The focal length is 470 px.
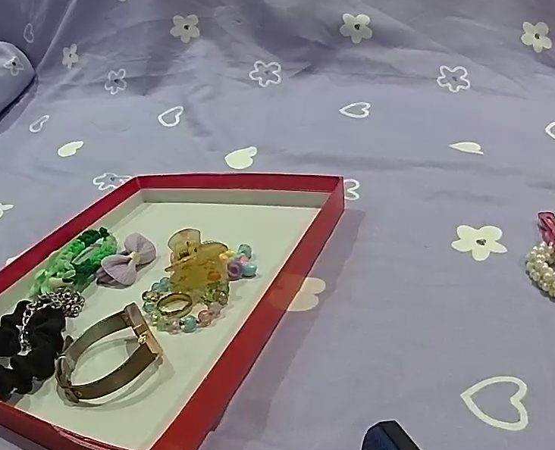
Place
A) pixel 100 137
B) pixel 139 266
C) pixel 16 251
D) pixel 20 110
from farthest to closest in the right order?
pixel 20 110, pixel 100 137, pixel 16 251, pixel 139 266

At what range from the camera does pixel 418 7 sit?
56.0 centimetres

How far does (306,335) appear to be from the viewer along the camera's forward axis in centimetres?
25.2

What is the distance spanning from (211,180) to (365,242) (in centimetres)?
16.4

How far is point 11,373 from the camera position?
0.705 feet

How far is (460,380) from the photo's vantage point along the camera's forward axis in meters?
0.213

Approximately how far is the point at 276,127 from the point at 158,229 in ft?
0.695

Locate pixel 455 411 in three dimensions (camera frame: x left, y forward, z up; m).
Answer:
(-0.087, 0.194, -0.081)

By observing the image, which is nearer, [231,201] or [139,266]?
[139,266]

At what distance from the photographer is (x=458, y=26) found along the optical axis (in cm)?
54.7

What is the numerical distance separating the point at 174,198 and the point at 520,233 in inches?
12.38

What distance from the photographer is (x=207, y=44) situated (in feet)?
2.046

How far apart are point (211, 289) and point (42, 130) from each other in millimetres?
513

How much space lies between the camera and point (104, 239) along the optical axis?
14.62 inches

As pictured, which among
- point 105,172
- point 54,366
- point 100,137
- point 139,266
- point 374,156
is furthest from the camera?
point 100,137

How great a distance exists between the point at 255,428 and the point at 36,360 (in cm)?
13.3

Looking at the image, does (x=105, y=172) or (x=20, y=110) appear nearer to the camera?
(x=105, y=172)

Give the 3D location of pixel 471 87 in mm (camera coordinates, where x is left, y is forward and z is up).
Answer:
(-247, 530, 173)

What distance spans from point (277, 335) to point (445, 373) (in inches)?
3.73

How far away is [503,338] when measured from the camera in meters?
0.237

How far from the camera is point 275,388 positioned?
218 mm

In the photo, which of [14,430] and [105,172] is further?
[105,172]

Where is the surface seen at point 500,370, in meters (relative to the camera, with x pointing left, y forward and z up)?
(-0.119, 0.215, -0.069)
